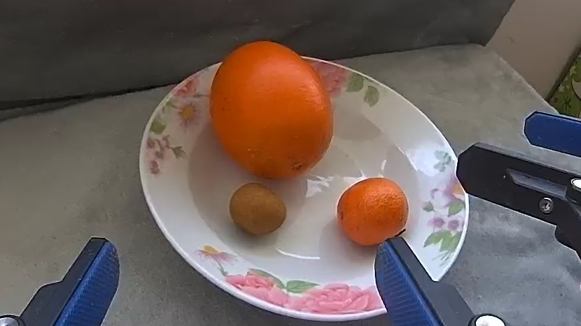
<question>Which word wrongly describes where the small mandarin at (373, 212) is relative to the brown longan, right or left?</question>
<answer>left</answer>
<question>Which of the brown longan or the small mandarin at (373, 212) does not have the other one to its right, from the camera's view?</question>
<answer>the small mandarin</answer>
